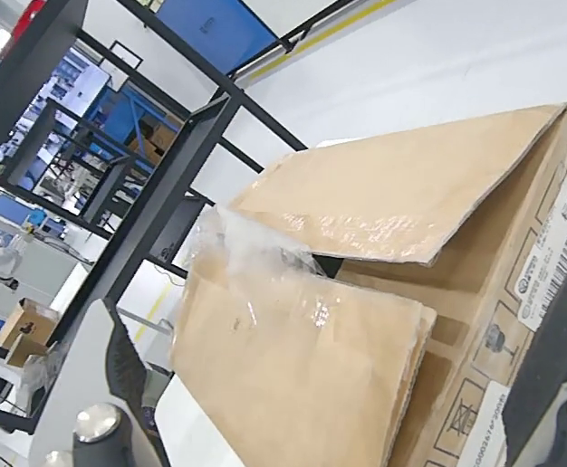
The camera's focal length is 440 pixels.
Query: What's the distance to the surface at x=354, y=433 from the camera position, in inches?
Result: Looks like 7.5 inches.
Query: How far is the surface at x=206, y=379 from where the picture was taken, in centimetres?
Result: It's about 33.6 centimetres away.
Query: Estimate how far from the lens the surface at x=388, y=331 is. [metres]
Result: That's 0.193 metres.
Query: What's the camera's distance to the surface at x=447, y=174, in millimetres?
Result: 223 millimetres from the camera.
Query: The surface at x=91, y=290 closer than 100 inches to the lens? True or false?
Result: True.
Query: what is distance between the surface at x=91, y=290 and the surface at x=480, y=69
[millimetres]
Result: About 1489 millimetres apart.
